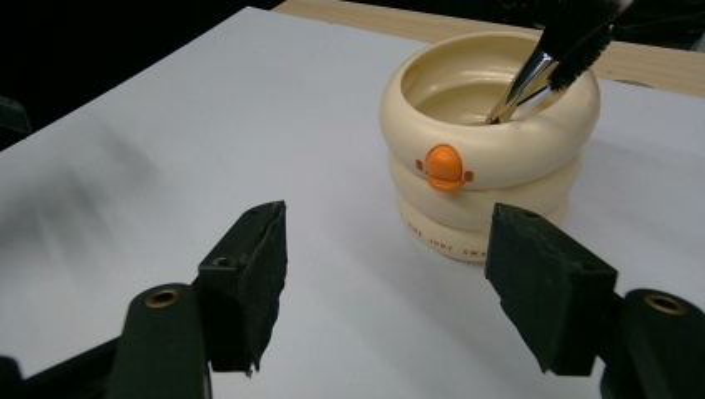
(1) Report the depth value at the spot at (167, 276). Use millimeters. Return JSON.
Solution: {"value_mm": 269}
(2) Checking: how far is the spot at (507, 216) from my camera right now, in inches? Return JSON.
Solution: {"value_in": 3.6}
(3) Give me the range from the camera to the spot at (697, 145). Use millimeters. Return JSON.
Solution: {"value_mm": 233}
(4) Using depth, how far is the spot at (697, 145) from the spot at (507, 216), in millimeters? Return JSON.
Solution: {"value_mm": 235}
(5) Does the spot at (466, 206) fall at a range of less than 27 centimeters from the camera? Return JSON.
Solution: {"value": true}
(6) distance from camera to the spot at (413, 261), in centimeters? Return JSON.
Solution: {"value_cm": 22.6}
